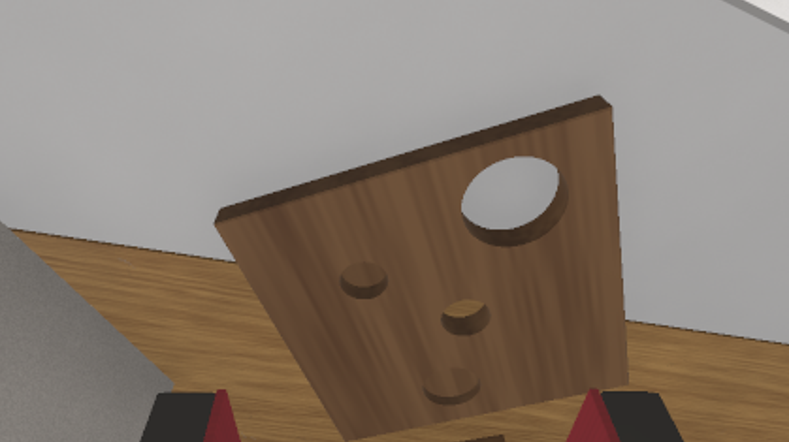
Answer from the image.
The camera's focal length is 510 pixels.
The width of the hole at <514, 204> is 28 millimetres.
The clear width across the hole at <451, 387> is 20 millimetres.
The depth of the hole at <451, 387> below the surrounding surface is 4 millimetres.
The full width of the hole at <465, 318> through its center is 15 millimetres.
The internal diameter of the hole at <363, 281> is 14 millimetres.
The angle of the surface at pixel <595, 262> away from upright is 90 degrees.
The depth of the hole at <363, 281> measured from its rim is 6 millimetres.
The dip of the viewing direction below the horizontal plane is 56 degrees.
